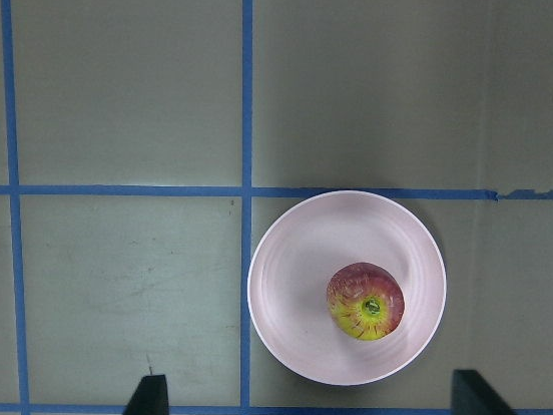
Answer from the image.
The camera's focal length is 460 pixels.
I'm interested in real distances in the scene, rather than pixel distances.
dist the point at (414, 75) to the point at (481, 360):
0.31 m.
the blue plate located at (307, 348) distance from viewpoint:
No blue plate in this image.
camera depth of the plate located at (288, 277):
0.48 m.
